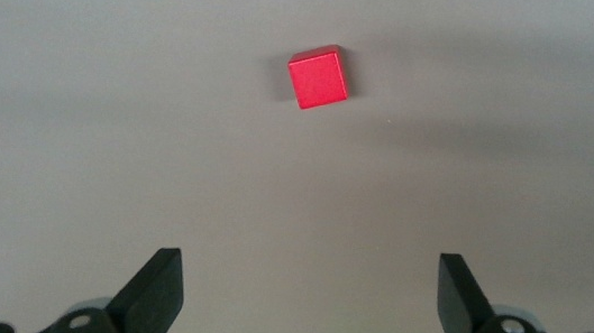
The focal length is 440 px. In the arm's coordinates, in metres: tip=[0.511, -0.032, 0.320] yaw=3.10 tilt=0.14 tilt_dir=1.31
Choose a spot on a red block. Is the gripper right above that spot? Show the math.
Red block: pixel (316, 70)
Where the gripper would land: (337, 104)
Gap right in the image ≈ -0.019 m
Gap up in the image ≈ 0.045 m
Image right, in the arm's axes = (cos(yaw), sin(yaw)) = (cos(3.10), sin(3.10)) = (-0.999, 0.042)
Image up, in the arm's axes = (-sin(yaw), cos(yaw)) = (-0.042, -0.999)
Move = gap right × image right + gap up × image up = -0.019 × (-0.999, 0.042) + 0.045 × (-0.042, -0.999) = (0.017, -0.046) m
Goal = tip + move = (0.511, -0.032) + (0.017, -0.046) = (0.528, -0.078) m
Distance to move = √(0.017² + (-0.046)²) = 0.049 m
Lined up (within 0.02 m)? 0.049 ≥ 0.02, so no
